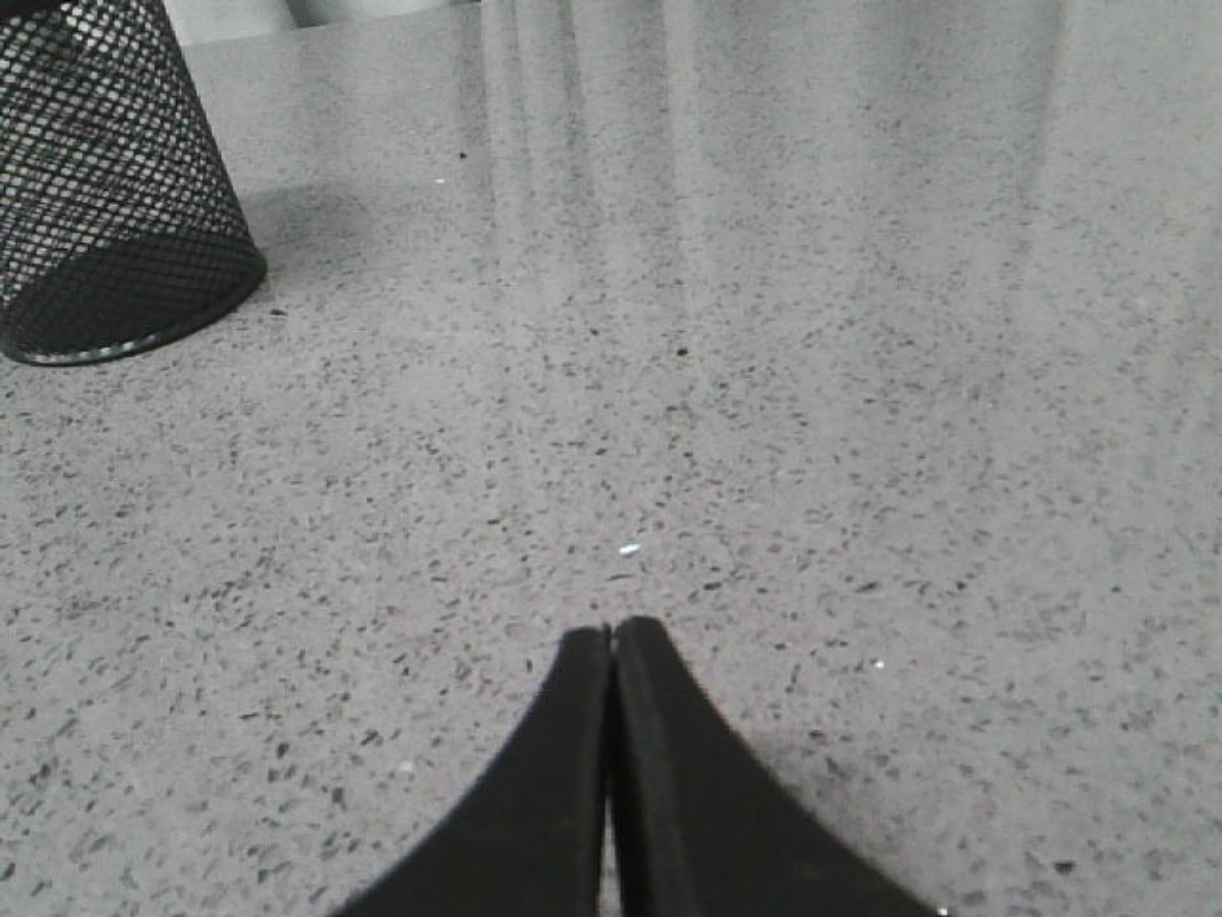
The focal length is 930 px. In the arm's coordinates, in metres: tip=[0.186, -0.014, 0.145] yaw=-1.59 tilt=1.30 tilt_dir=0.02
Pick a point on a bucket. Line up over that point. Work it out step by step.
Bucket: pixel (109, 190)
Spot straight below the gripper: (662, 850)
Gap right in the picture ≈ -0.139 m
Gap up in the picture ≈ 0.181 m
Picture right, in the arm's axes = (cos(yaw), sin(yaw)) = (cos(-1.59), sin(-1.59)) = (-0.019, -1.000)
Picture up, in the arm's axes = (-sin(yaw), cos(yaw)) = (1.000, -0.019)
Move = gap right × picture right + gap up × picture up = -0.139 × (-0.019, -1.000) + 0.181 × (1.000, -0.019) = (0.184, 0.136) m
Target = tip + move = (0.186, -0.014) + (0.184, 0.136) = (0.370, 0.122) m
Distance to move = √(0.184² + 0.136²) = 0.229 m
Lined up already (within 0.02 m)? 0.229 ≥ 0.02, so no
